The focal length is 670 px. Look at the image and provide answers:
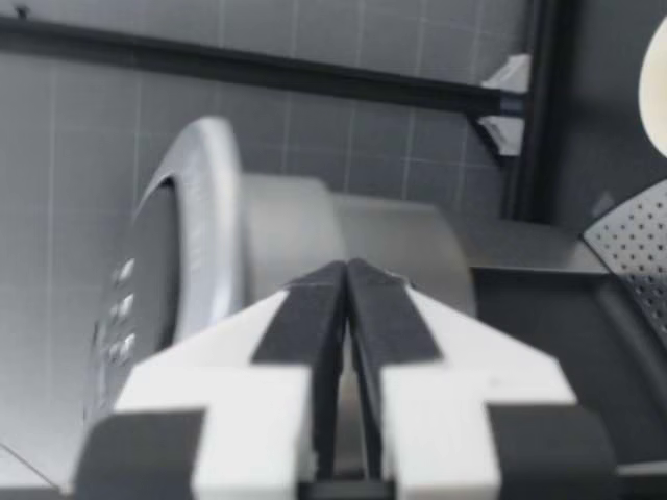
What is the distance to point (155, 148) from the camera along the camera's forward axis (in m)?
0.420

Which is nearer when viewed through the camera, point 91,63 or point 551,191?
point 91,63

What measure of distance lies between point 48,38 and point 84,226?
0.371 feet

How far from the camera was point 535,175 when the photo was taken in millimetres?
494

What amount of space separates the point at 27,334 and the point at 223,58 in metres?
0.212

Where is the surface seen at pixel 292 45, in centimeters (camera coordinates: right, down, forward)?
(-4.0, -13.1, 43.3)

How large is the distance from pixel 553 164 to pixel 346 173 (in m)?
0.152

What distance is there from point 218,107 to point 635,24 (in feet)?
0.882

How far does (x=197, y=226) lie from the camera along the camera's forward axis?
18.8 centimetres

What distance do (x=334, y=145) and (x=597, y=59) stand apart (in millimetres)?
187

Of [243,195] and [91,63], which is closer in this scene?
[243,195]

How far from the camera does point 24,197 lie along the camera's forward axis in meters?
0.400

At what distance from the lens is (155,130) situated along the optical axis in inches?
16.44

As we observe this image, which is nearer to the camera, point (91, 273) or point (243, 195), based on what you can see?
point (243, 195)

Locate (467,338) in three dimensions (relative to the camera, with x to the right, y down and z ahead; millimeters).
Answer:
(13, 11, 78)

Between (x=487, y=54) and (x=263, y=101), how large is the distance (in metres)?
0.171

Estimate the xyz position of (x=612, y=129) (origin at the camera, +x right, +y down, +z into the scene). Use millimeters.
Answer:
(167, -76, 431)

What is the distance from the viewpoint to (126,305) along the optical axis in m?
0.224

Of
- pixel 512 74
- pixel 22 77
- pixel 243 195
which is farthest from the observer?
pixel 512 74

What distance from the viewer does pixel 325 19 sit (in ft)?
1.442

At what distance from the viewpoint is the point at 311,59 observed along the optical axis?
43.8 centimetres

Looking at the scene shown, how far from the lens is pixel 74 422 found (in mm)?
437

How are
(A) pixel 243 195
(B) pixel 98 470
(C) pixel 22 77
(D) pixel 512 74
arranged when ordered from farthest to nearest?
(D) pixel 512 74 > (C) pixel 22 77 > (A) pixel 243 195 > (B) pixel 98 470
